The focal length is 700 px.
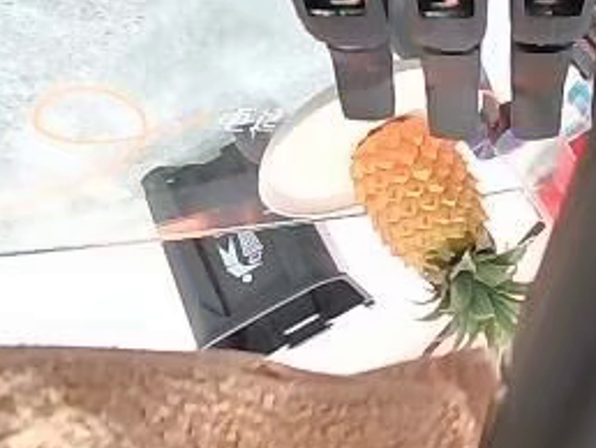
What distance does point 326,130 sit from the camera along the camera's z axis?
22.90 inches

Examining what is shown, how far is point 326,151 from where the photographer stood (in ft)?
2.02

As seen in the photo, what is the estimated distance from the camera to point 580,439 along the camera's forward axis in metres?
0.07

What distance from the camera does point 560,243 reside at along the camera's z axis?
7.2 cm

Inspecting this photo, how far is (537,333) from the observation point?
7.6 cm

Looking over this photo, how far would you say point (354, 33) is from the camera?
147 mm

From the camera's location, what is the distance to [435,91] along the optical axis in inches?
6.41

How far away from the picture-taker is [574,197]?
2.67 inches
